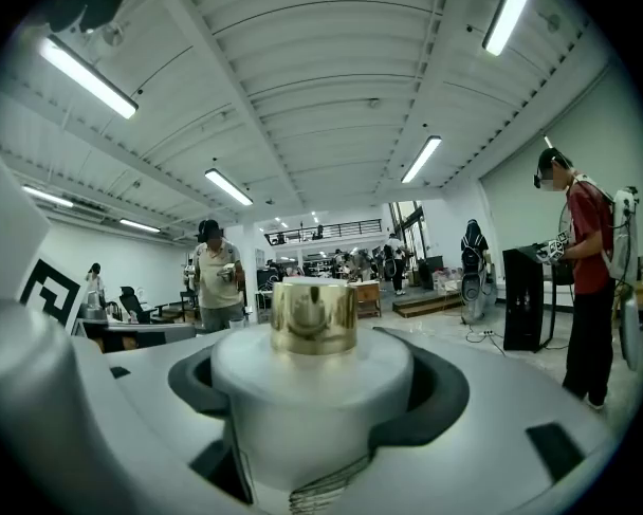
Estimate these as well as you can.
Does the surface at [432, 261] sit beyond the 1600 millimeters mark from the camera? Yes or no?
yes
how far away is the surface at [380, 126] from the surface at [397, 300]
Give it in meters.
3.384 meters
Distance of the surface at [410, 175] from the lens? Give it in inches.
90.7 inches
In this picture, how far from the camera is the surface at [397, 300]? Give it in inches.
135.2 inches
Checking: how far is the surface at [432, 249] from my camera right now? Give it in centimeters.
405.9 centimeters
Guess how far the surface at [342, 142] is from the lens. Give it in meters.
1.894 meters
